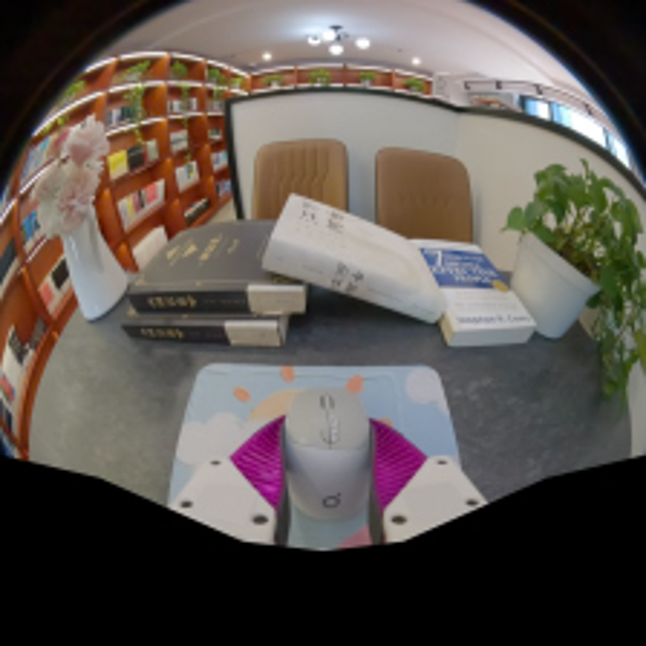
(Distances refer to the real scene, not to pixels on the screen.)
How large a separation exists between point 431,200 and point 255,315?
802mm

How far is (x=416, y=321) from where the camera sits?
11.54 inches

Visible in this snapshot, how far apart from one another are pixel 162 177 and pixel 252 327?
7.741 ft

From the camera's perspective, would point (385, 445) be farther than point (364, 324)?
No

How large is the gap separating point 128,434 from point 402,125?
1.37 m

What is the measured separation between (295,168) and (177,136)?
1.88m

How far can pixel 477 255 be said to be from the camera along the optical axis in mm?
359

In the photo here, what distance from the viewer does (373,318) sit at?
299mm

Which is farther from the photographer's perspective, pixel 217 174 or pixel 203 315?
pixel 217 174

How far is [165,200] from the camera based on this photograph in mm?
1785

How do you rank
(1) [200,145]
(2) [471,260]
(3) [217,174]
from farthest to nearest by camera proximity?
1. (3) [217,174]
2. (1) [200,145]
3. (2) [471,260]

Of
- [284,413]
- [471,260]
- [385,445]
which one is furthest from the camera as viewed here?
[471,260]

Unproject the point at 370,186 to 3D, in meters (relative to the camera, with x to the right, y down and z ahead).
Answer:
(0.231, -0.671, 1.101)

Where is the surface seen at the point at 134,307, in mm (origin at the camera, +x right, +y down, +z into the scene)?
(-250, -20, 263)

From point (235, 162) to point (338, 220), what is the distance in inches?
42.89

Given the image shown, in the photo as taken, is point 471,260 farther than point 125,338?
Yes

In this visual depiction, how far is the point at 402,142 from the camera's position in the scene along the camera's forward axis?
927 millimetres

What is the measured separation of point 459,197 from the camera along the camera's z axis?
30.32 inches

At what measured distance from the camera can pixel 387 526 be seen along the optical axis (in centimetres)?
5.7

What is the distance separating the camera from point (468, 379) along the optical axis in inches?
9.15

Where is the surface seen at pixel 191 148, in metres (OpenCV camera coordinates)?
(-1.475, -1.944, 2.004)

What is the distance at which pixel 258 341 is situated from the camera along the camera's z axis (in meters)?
0.27

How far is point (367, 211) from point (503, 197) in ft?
2.29
